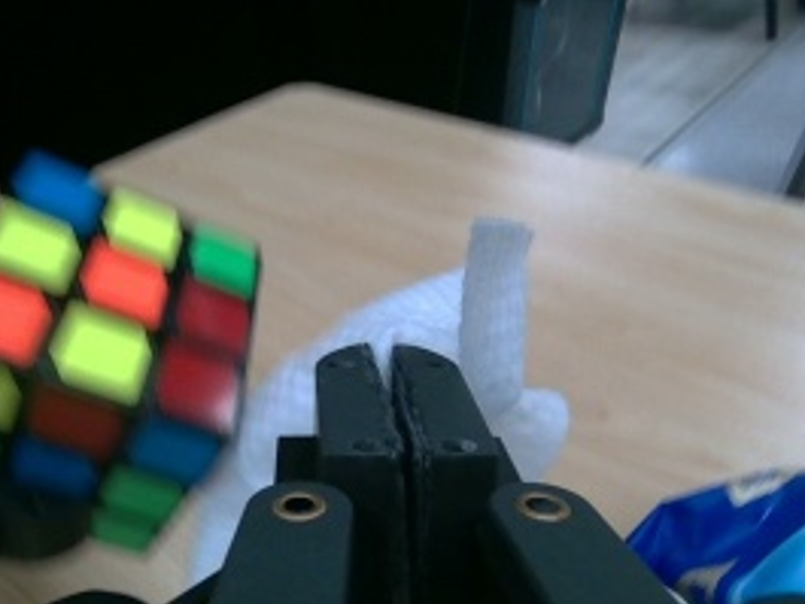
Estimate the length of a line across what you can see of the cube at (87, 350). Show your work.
Actual size ≈ 6.9 cm
Opposite edges: (25, 489), (154, 201)
Apparent size = sqrt((154 - 25)^2 + (489 - 201)^2) = 316 px
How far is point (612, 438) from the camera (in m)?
0.28
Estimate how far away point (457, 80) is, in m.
1.31
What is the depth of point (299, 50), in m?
1.38
